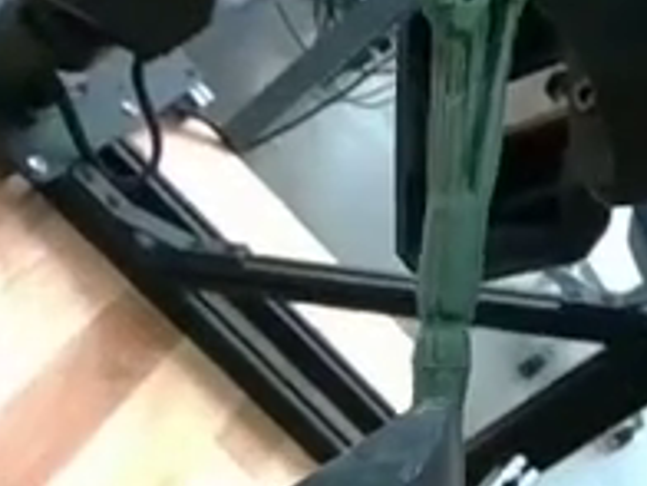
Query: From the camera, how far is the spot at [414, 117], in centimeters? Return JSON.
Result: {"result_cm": 24.0}
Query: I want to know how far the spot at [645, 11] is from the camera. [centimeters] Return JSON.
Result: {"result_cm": 14.5}
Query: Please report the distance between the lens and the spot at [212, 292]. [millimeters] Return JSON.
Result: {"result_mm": 674}
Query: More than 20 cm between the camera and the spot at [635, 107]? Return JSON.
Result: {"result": false}
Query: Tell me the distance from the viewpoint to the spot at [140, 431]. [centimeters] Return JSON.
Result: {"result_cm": 62.0}
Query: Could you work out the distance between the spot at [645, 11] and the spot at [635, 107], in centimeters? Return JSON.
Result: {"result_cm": 1.9}
